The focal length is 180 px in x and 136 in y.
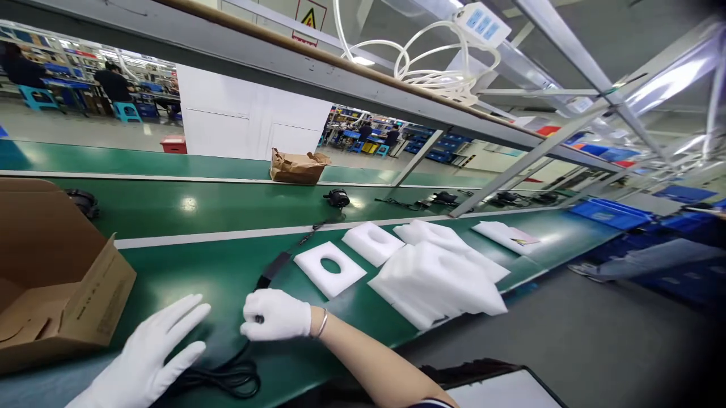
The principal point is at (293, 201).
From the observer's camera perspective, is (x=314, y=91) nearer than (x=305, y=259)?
No

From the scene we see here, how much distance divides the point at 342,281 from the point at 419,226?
46.0cm

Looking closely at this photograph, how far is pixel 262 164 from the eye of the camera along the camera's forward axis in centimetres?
134.0

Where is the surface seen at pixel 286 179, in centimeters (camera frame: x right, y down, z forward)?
(-3.7, -15.6, 96.1)

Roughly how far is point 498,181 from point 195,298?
1423 mm

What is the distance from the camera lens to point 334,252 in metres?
0.530

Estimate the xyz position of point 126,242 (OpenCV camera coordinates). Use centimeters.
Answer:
(-47.3, 15.6, 49.9)

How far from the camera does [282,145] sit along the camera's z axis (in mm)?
1905

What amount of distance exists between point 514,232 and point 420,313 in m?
1.171

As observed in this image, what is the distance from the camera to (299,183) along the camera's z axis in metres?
0.992

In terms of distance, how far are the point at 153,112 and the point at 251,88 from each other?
383.3 centimetres

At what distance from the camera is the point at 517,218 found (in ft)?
4.797

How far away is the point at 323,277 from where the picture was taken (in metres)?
0.449

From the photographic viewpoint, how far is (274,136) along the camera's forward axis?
1.848 metres

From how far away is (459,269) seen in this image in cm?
40.1

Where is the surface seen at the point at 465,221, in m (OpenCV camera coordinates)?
(1.018, 0.158, 1.038)

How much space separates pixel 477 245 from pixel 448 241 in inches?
17.91

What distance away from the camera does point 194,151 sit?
1.787 meters

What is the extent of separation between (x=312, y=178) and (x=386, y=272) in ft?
2.248
